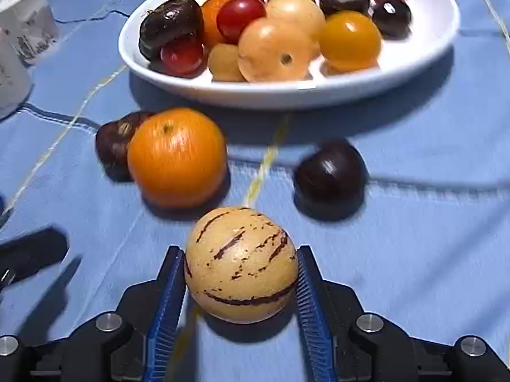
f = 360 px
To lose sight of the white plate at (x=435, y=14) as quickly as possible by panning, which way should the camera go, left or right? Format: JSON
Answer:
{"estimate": "left"}
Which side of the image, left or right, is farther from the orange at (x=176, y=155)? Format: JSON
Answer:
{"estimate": "right"}
